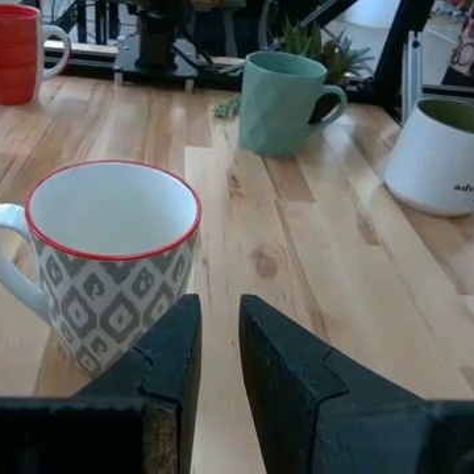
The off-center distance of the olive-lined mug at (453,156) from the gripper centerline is 23 centimeters right.
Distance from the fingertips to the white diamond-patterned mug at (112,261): 8 centimeters.
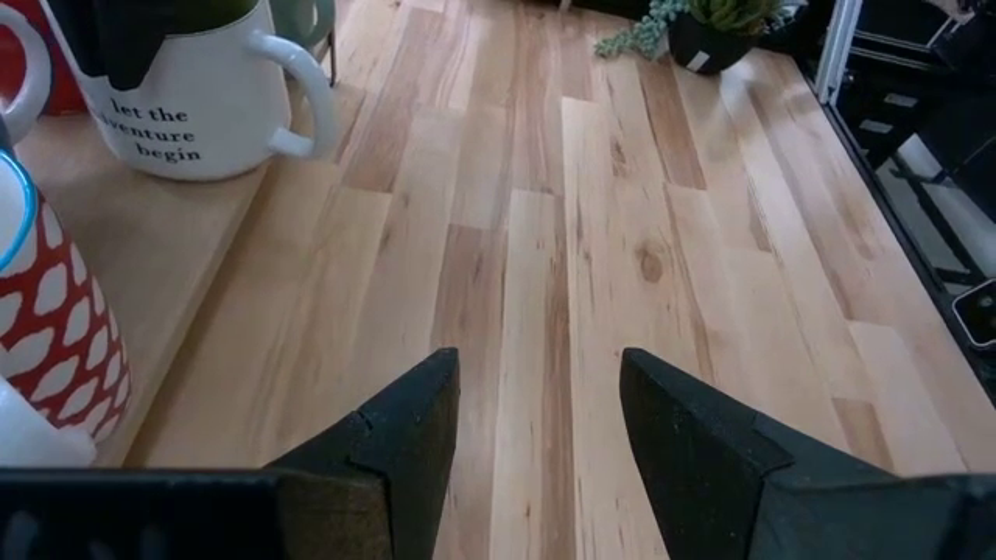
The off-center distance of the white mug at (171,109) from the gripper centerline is 17 centimeters left.
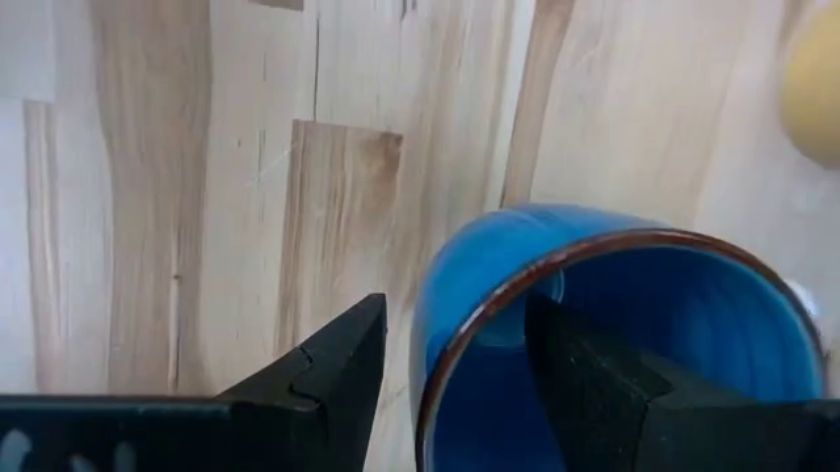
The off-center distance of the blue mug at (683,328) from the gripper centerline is 6 centimeters right.
